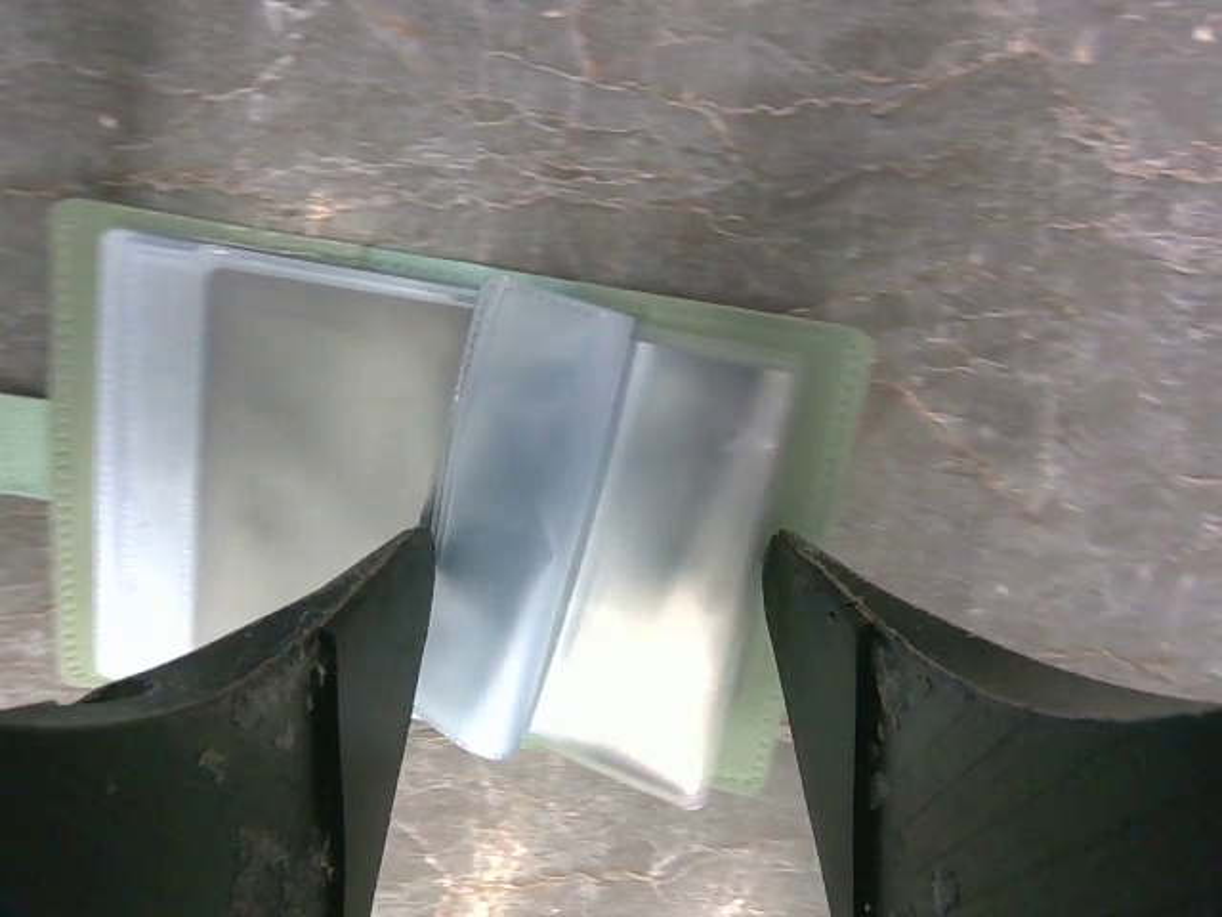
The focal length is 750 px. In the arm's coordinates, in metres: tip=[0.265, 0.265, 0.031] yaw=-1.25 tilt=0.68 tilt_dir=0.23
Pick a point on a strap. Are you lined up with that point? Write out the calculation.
Strap: pixel (27, 444)
Spot straight below the gripper: (593, 532)
Gap right in the image ≈ -0.117 m
Gap up in the image ≈ 0.021 m
Image right, in the arm's axes = (cos(yaw), sin(yaw)) = (cos(-1.25), sin(-1.25)) = (0.315, -0.949)
Image up, in the arm's axes = (-sin(yaw), cos(yaw)) = (0.949, 0.315)
Move = gap right × image right + gap up × image up = -0.117 × (0.315, -0.949) + 0.021 × (0.949, 0.315) = (-0.017, 0.118) m
New position = tip + move = (0.265, 0.265) + (-0.017, 0.118) = (0.248, 0.383) m
Length of the move = √((-0.017)² + 0.118²) = 0.119 m
Lined up (within 0.02 m)? 0.119 ≥ 0.02, so no
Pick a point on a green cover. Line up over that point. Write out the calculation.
Green cover: pixel (829, 358)
Spot straight below the gripper: (593, 532)
Gap right in the image ≈ 0.052 m
Gap up in the image ≈ 0.036 m
Image right, in the arm's axes = (cos(yaw), sin(yaw)) = (cos(-1.25), sin(-1.25)) = (0.315, -0.949)
Image up, in the arm's axes = (-sin(yaw), cos(yaw)) = (0.949, 0.315)
Move = gap right × image right + gap up × image up = 0.052 × (0.315, -0.949) + 0.036 × (0.949, 0.315) = (0.051, -0.038) m
New position = tip + move = (0.265, 0.265) + (0.051, -0.038) = (0.316, 0.227) m
Length of the move = √(0.051² + (-0.038)²) = 0.064 m
Lined up before the move (within 0.02 m)? 0.064 ≥ 0.02, so no
